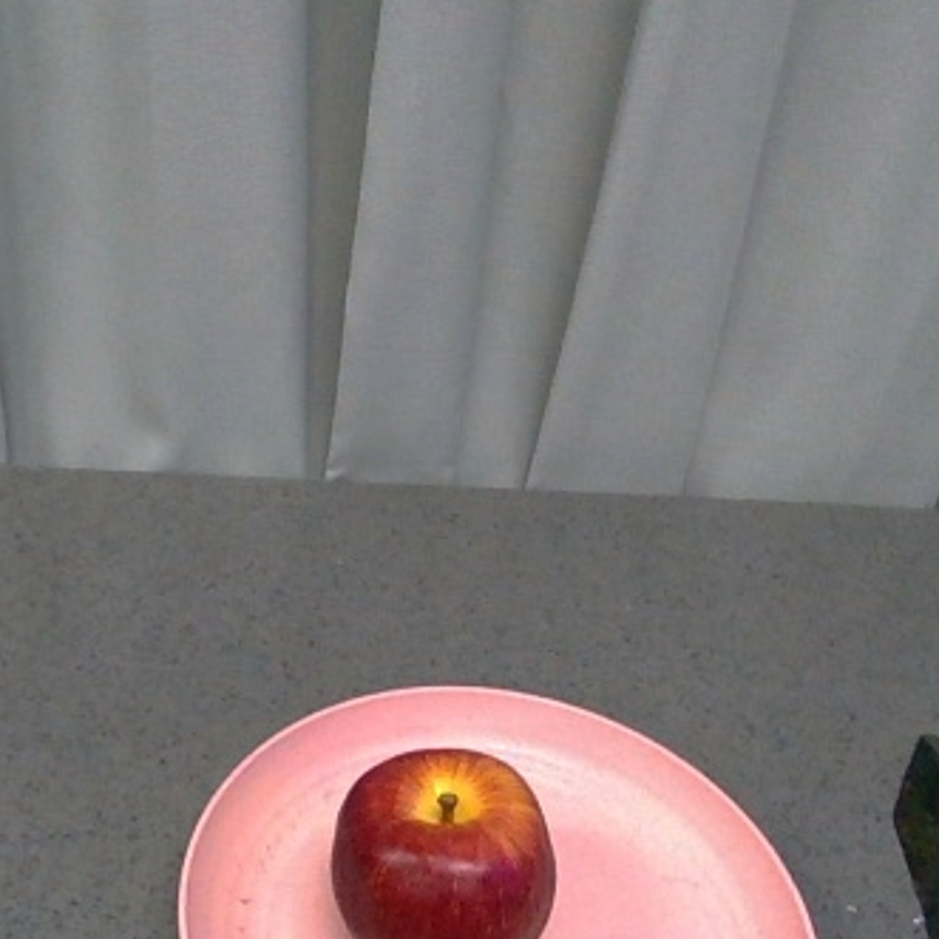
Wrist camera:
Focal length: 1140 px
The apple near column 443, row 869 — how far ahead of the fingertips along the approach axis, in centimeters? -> 18.7 cm
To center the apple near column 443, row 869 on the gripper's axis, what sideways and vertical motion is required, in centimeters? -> right 3.3 cm / down 19.9 cm
